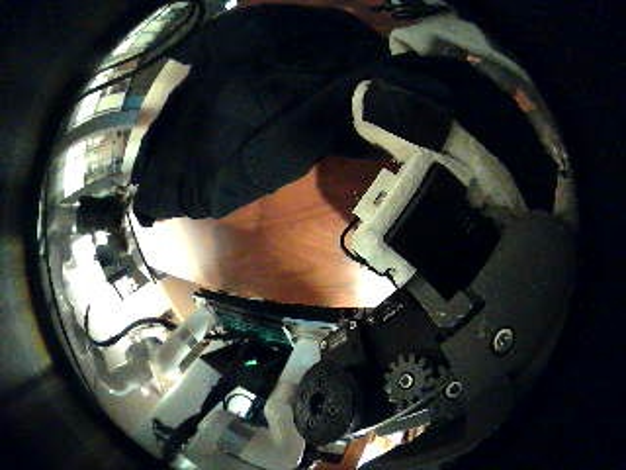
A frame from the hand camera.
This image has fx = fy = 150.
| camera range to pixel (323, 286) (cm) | 17.2 |
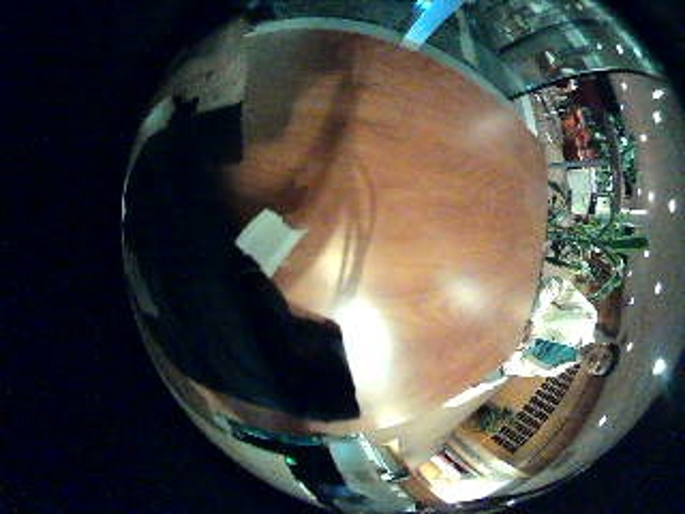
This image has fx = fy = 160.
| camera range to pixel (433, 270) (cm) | 17.3 |
